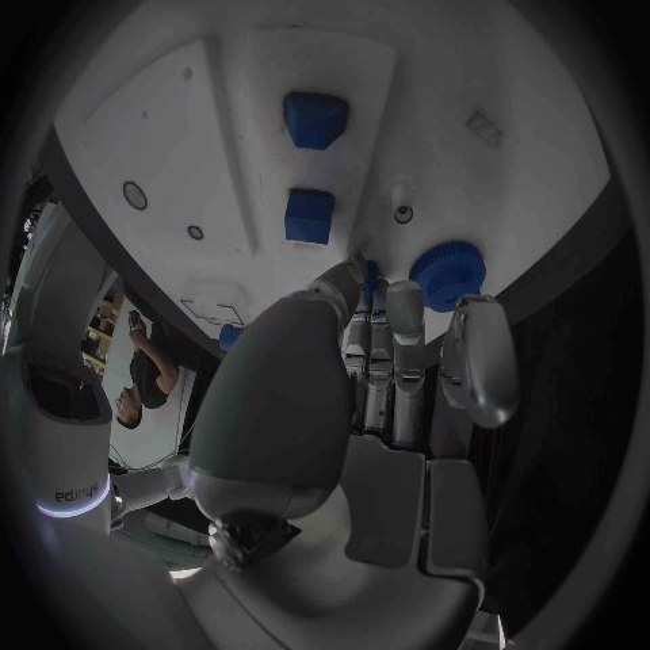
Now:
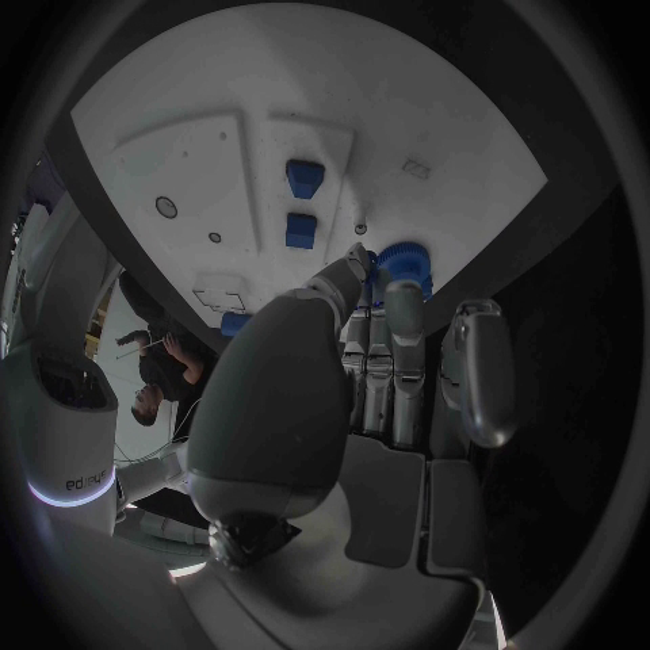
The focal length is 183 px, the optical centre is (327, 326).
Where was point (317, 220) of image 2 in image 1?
[335, 199]
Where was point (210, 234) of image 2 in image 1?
[189, 229]
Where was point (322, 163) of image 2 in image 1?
[345, 97]
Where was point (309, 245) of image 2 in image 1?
[322, 239]
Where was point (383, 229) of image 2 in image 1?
[431, 220]
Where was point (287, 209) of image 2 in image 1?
[289, 182]
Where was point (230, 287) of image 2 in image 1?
[224, 297]
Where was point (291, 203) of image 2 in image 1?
[294, 171]
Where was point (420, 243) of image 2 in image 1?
[475, 243]
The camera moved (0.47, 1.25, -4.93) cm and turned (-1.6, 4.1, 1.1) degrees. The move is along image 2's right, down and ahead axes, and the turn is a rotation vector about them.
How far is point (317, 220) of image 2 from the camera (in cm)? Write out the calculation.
In image 1: (335, 199)
Lens distortion: too large to triangulate
Estimated depth ≈ 12.9 cm
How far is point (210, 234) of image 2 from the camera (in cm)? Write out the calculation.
In image 1: (189, 229)
Lens distortion: too large to triangulate
Estimated depth ≈ 13.7 cm
